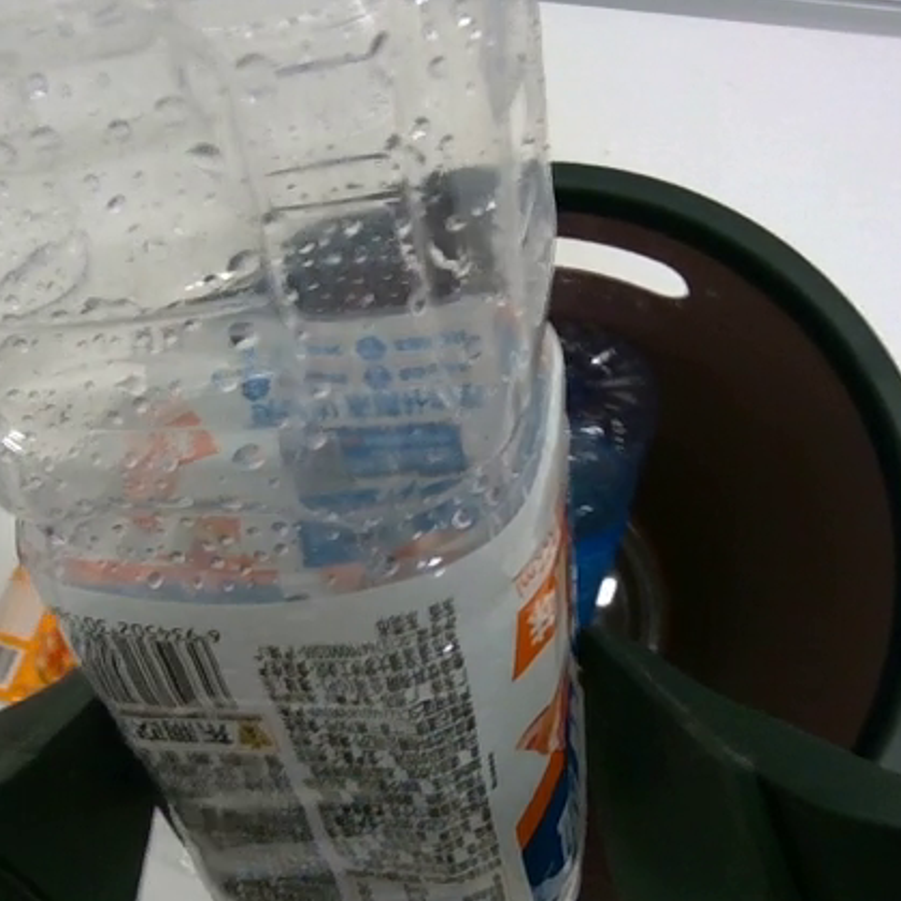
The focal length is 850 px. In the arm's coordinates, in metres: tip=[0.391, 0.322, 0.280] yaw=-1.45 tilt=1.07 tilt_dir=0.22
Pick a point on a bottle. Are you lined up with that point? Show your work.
Bottle: at (198, 263)
Going straight down, the gripper lands at: (373, 645)
Gap right in the image ≈ 0.000 m
Gap up in the image ≈ 0.029 m
Image right, in the arm's axes = (cos(yaw), sin(yaw)) = (cos(-1.45), sin(-1.45)) = (0.121, -0.993)
Image up, in the arm's axes = (-sin(yaw), cos(yaw)) = (0.993, 0.121)
Move = gap right * image right + gap up * image up = 0.000 * (0.121, -0.993) + 0.029 * (0.993, 0.121) = (0.029, 0.004) m
New position = tip + move = (0.391, 0.322) + (0.029, 0.004) = (0.420, 0.326) m
Length of the move = sqrt(0.029^2 + 0.004^2) = 0.029 m
Lined up (within 0.02 m)? 0.029 >= 0.02, so no
